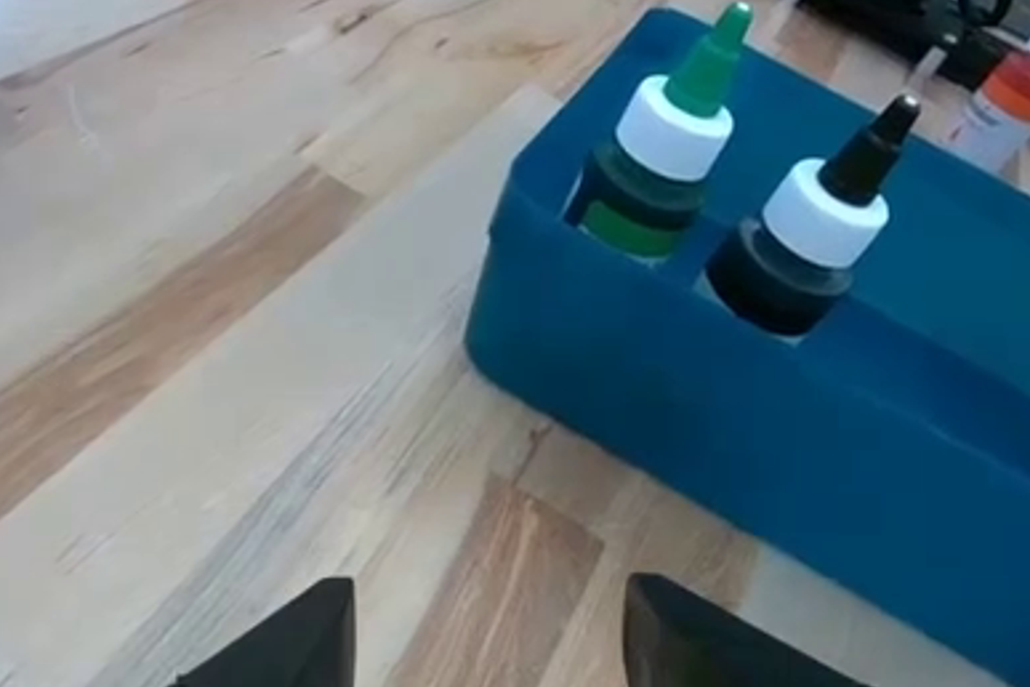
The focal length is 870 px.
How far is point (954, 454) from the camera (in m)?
0.221
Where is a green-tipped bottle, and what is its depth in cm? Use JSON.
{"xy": [634, 206], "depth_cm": 22.9}
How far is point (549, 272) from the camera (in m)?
0.240
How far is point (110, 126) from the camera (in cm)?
30.8
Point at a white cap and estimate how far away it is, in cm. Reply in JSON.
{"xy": [669, 139], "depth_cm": 21.8}
